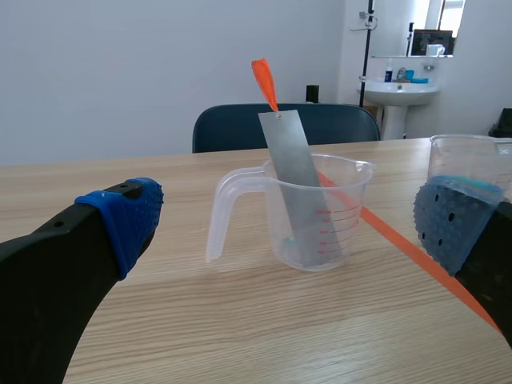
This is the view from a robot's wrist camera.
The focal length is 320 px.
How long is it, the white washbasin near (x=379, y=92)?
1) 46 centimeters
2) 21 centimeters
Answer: 1
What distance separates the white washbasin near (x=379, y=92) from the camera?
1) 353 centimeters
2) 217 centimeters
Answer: 2
